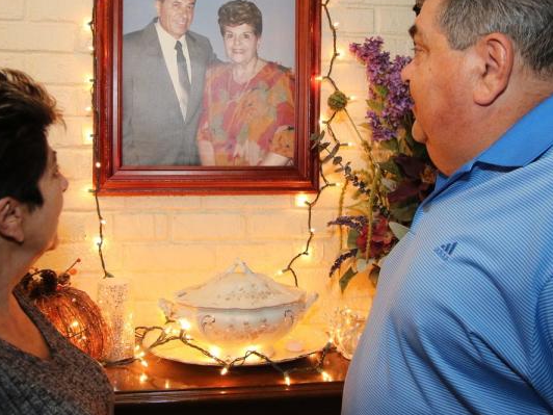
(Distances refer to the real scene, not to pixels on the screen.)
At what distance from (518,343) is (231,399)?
2.72 feet

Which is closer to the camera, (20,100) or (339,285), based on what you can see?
(20,100)

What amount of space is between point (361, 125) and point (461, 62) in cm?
95

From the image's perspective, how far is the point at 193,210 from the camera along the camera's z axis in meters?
1.95

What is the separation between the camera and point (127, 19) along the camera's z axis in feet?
6.00

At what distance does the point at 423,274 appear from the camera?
3.38 feet

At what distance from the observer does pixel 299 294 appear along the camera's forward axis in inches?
67.9

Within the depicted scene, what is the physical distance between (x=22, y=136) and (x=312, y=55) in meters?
1.11

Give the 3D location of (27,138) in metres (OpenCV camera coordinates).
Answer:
(-0.42, -0.12, 1.08)

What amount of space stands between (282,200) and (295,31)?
51 cm

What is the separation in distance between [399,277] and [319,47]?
3.52ft

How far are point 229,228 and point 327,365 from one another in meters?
0.50

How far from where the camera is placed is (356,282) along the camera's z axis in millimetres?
2117

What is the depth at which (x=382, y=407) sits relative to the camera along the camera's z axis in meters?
1.10

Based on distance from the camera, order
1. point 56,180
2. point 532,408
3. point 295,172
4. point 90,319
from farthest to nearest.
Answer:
point 295,172
point 90,319
point 56,180
point 532,408

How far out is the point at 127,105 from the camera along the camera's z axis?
185 cm

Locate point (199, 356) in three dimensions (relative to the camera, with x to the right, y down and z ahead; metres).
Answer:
(-0.20, 0.38, 1.69)

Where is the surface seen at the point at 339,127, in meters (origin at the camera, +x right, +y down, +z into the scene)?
(0.19, -0.25, 2.04)

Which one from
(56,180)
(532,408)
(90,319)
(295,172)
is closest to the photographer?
(532,408)

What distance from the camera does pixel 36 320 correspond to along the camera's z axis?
4.22ft

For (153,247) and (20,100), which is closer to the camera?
(20,100)

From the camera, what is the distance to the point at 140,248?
1.92 metres

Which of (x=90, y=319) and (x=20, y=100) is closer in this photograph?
(x=20, y=100)
